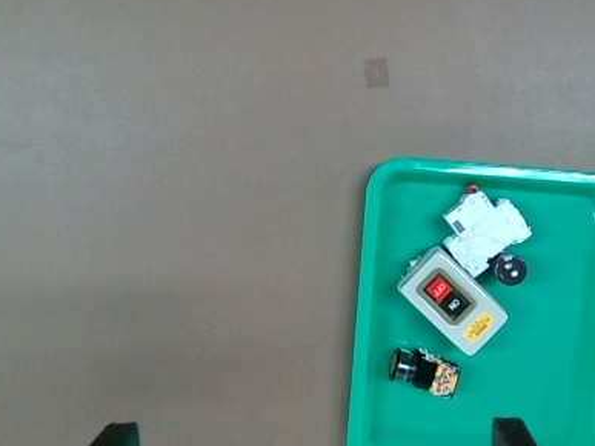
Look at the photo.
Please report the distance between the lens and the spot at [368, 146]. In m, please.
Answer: 0.609
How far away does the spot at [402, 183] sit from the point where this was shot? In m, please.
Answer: 0.604
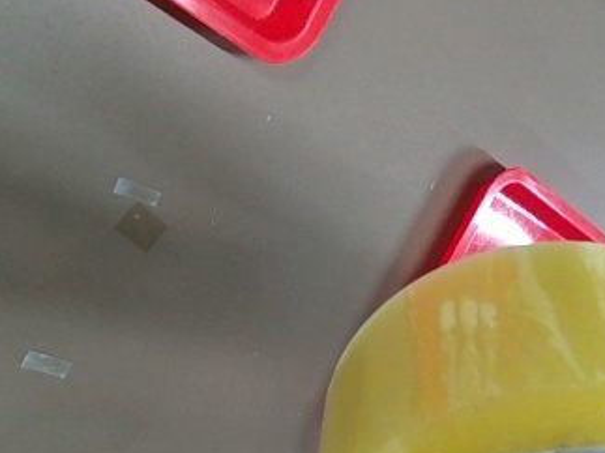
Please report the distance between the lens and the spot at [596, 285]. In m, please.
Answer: 0.134
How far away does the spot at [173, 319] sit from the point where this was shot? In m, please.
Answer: 0.551
